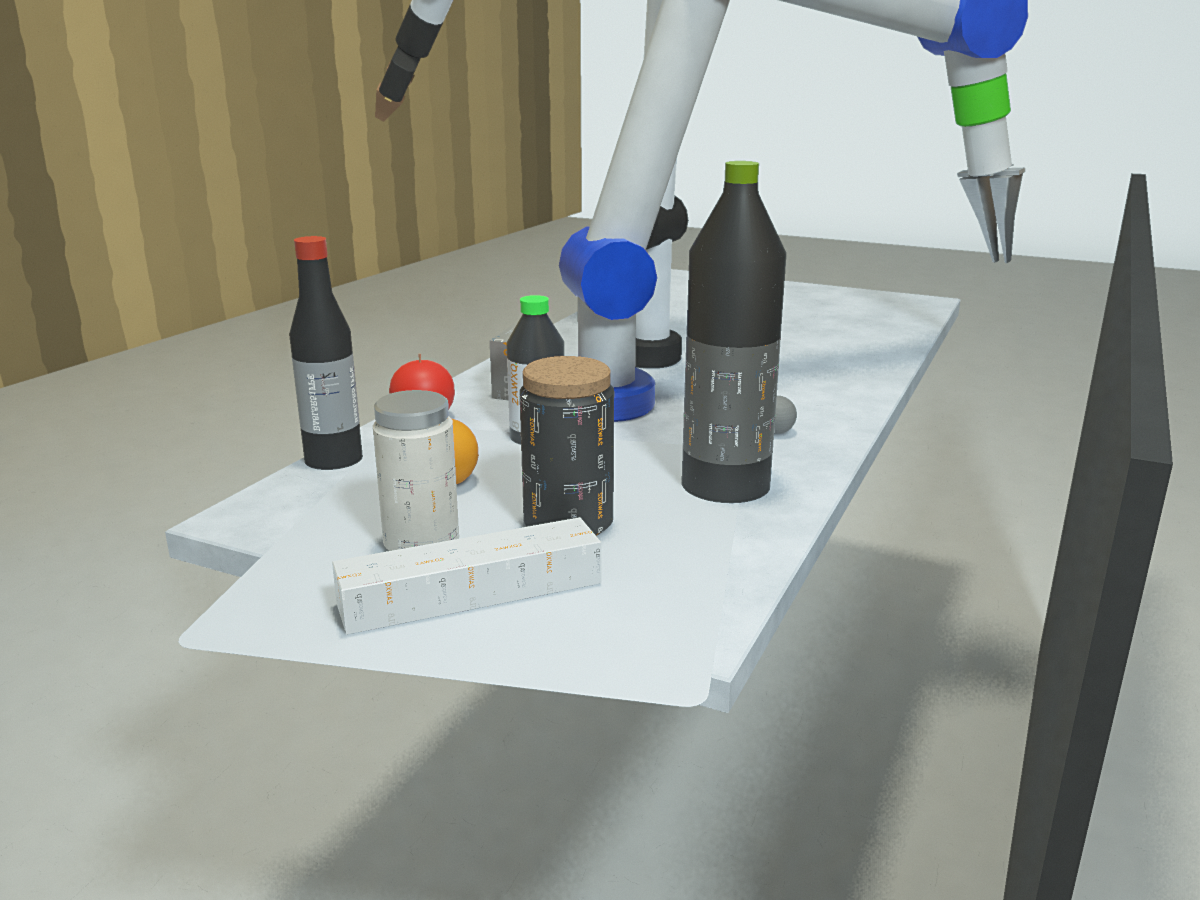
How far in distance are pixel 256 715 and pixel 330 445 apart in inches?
31.93

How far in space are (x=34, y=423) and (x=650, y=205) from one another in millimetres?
2400

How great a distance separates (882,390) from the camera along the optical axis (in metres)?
1.290

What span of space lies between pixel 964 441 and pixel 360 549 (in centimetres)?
219.8

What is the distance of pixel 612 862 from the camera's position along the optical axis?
4.547ft

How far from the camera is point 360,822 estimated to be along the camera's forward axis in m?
1.455

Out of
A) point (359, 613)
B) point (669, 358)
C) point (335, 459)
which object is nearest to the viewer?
point (359, 613)

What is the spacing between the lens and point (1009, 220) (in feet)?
4.225

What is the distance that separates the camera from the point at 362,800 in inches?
58.88

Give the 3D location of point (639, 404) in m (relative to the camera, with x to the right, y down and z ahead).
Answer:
(0.045, -0.052, 1.192)

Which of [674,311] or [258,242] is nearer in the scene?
[674,311]

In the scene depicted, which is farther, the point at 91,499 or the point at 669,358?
the point at 91,499

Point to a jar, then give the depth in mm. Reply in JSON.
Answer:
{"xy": [415, 469], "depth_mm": 850}

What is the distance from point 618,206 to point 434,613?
0.528 meters

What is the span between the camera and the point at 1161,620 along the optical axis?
6.365ft

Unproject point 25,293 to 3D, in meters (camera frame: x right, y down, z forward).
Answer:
(-1.756, -0.478, 3.164)

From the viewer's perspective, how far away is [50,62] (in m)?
3.096

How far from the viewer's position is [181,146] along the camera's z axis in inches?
139.73
